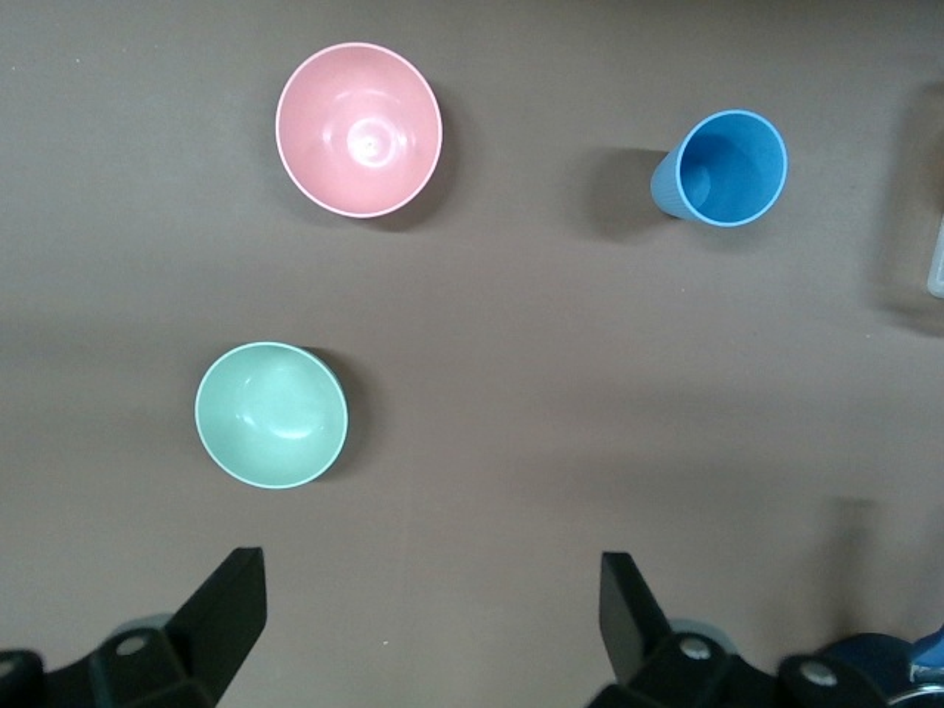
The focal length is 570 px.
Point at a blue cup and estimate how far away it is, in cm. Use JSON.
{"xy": [723, 176], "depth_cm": 49.3}
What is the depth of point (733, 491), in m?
0.574
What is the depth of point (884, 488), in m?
0.574
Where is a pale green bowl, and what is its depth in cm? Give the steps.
Position in the image: (270, 406)
Edge pixels: (195, 415), (347, 415)
Apparent size = 347 - 195 = 152 px
Actual size: about 13.3 cm
Depth = focal length * actual size / apparent size = 570 * 13.3 / 152 = 49.9 cm
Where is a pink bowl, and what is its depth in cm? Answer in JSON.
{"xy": [359, 121], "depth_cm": 50.1}
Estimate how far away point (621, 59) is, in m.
0.504
